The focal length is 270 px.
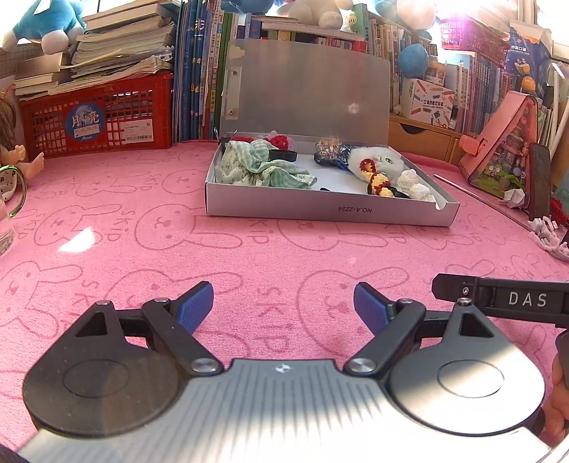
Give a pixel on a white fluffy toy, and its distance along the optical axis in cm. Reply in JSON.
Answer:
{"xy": [377, 160], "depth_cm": 35.1}

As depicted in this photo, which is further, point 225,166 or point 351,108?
point 351,108

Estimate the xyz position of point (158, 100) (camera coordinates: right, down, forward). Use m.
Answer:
(-0.220, -0.215, 0.392)

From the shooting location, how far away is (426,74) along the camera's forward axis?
472 millimetres

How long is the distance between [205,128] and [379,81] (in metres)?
0.345

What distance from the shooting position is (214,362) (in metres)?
0.061

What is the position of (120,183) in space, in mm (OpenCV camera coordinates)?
(-218, -53, 303)

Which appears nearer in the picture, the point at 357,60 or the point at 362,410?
the point at 362,410

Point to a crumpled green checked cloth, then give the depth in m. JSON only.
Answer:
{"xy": [263, 169], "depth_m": 0.285}

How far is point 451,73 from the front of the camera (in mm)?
464

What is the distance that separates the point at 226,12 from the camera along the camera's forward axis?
1.311 feet

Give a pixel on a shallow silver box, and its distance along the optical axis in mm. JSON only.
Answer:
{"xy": [331, 210], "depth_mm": 262}

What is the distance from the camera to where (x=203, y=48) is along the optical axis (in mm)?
375

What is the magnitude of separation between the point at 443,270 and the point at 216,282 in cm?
20.4

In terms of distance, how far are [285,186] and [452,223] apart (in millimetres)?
216

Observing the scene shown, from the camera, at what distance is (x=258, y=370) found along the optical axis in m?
0.058

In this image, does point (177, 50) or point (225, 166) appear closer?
point (225, 166)

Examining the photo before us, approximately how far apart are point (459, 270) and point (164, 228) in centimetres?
29.1

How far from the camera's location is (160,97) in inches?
15.30

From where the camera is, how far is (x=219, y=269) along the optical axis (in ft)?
0.643
